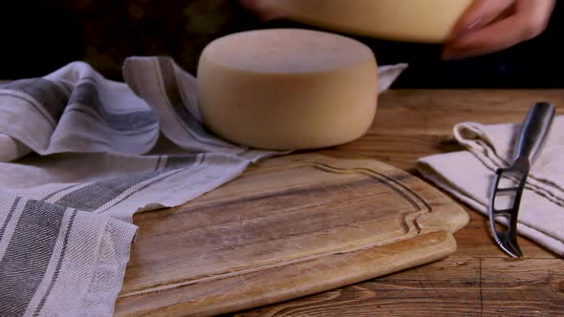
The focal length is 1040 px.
How far is the metal handle located at [535, 130] from where the picture was taken? Roughly is fine. Don't use digits.
eight hundred forty-nine millimetres
At what distance from the camera does the pale yellow cheese located at [288, 88] appear? Roughly is fine. Don't use digits.
eight hundred forty-seven millimetres
What's the z-distance of the spot at pixel [220, 118] from the camera? Roughly is fine. Don't use digits.
eight hundred eighty-seven millimetres
